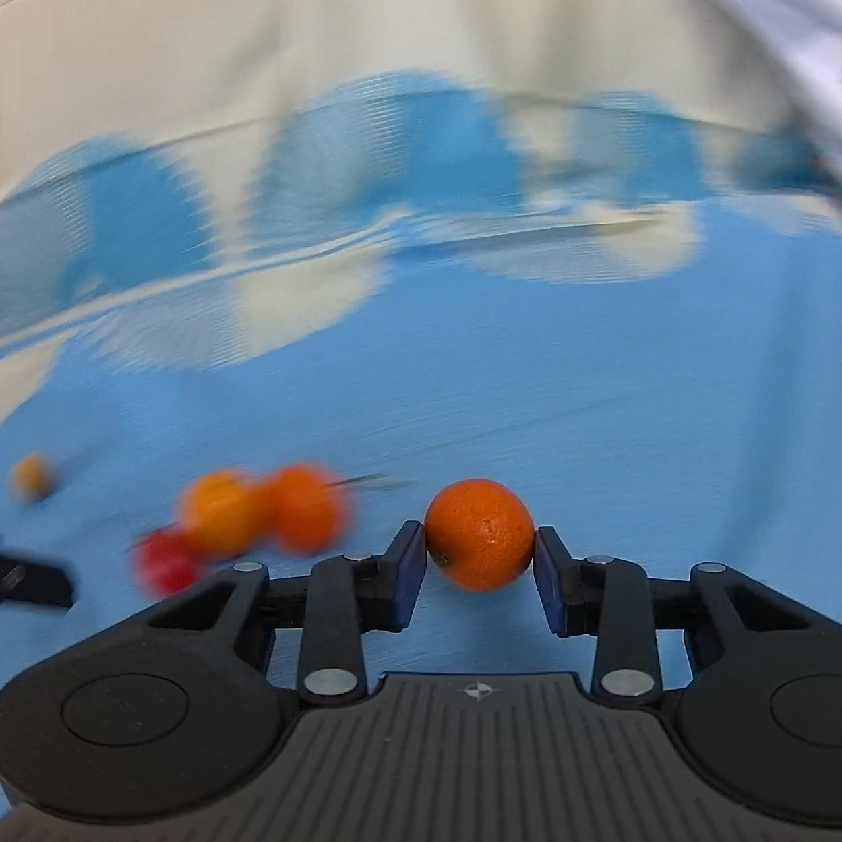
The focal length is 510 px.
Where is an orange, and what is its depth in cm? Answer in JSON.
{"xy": [480, 530], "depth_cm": 13.1}
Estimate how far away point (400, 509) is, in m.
0.207
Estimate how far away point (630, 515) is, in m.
0.200
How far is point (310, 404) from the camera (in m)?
0.257
